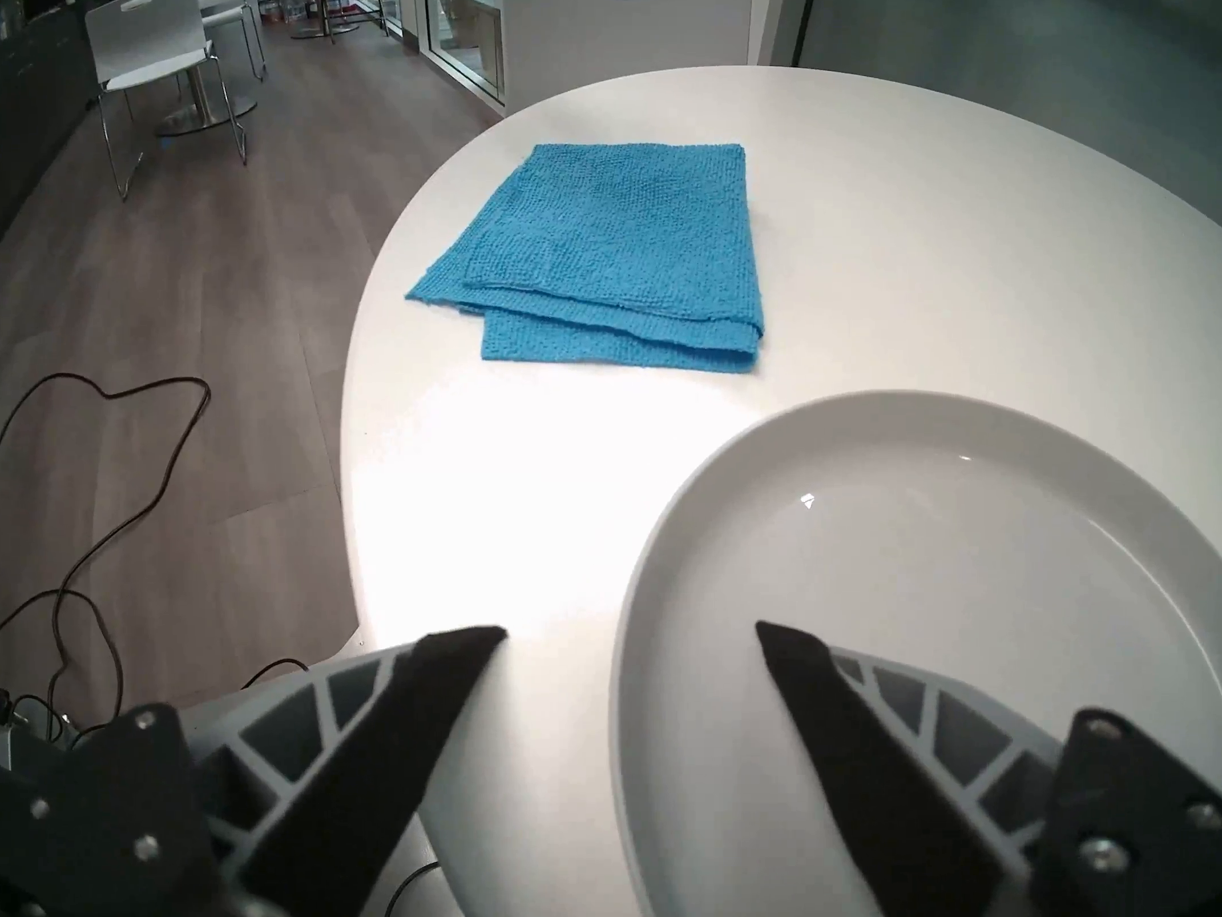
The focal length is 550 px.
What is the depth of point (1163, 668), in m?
0.128
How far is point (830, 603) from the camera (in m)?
0.136
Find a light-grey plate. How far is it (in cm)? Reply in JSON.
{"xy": [967, 536], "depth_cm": 15.2}
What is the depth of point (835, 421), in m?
0.157
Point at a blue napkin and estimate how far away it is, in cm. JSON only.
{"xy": [605, 260], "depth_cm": 22.1}
